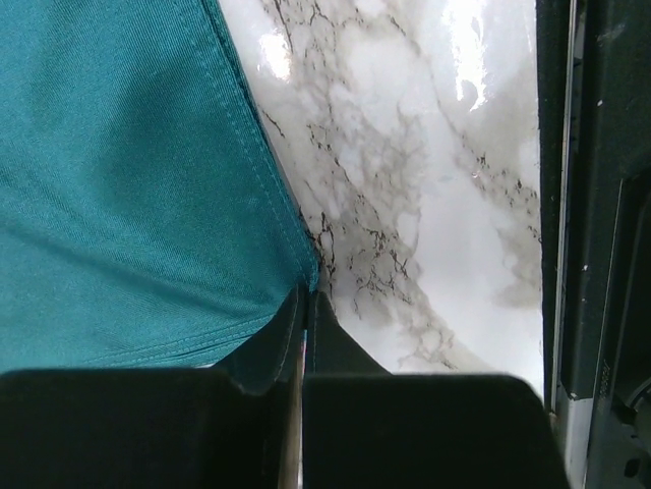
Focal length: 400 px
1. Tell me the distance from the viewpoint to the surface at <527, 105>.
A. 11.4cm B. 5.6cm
A.
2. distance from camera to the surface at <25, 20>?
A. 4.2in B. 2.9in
A.
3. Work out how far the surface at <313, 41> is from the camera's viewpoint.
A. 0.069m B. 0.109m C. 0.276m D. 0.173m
B.
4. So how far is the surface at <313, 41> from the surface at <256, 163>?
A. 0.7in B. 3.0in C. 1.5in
C.
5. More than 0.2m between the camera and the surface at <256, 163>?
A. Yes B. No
B.
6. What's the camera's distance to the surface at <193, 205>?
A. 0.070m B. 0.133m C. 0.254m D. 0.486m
B.
